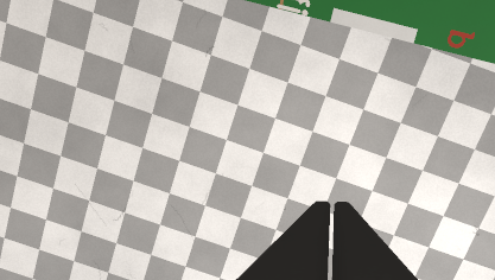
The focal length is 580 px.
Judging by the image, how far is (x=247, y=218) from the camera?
0.925ft

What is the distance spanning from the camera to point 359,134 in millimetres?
257

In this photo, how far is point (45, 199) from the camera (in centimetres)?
29.8

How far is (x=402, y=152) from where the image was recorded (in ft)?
0.84

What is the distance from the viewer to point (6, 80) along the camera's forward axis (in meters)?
0.28

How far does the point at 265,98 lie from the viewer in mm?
260

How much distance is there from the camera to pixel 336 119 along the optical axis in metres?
0.26
